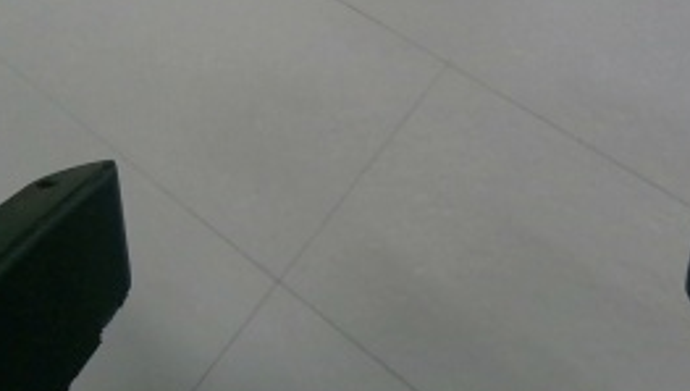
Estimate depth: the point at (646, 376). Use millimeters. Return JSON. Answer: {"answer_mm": 161}
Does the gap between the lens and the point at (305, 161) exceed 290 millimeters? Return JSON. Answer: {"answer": false}
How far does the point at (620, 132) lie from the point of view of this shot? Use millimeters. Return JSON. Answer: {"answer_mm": 181}
